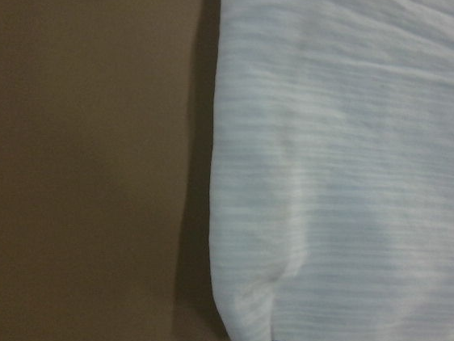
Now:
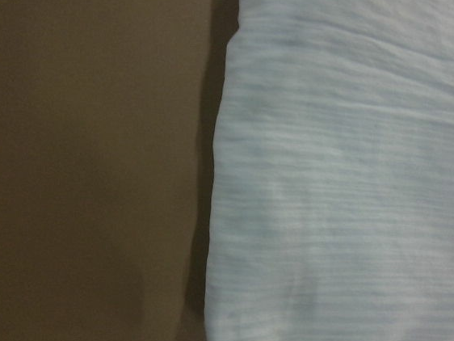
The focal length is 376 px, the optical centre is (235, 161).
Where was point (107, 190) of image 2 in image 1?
[90, 152]
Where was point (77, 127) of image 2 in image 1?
[57, 82]
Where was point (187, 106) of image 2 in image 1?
[177, 61]
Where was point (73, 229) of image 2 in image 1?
[54, 194]
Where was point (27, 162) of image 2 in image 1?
[1, 120]
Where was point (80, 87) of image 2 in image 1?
[59, 39]
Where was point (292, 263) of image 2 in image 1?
[293, 233]
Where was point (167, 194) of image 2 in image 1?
[156, 157]
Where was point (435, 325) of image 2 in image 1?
[446, 301]
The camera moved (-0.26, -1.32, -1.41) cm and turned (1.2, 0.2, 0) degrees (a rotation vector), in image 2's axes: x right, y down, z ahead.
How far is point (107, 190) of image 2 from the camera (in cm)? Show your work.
Match in image 1: (90, 152)
Lens distortion: small
Without the rotation = (90, 152) rotated by (-1.2, -0.2, 0) degrees = (89, 160)
Shift in y = 160 − 190 = -30 px
Pixels from centre = 160 − 161 = -1 px
Depth = (focal length × move down − pixels from centre × move ahead) / shift = (376 × (-1.32) − (-1) × (-1.41)) / (-30) = (-496.32 − 1.41) / (-30) = -497.73 / (-30) = 16.6 cm
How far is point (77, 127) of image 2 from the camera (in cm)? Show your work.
Match in image 1: (57, 82)
Lens distortion: small
Without the rotation = (57, 82) rotated by (-1.2, -0.2, 0) degrees = (56, 90)
Shift in y = 90 − 127 = -37 px
Pixels from centre = 90 − 161 = -71 px
Depth = (focal length × move down − pixels from centre × move ahead) / shift = (376 × (-1.32) − (-71) × (-1.41)) / (-37) = (-496.32 − 100.11) / (-37) = -596.43 / (-37) = 16.1 cm
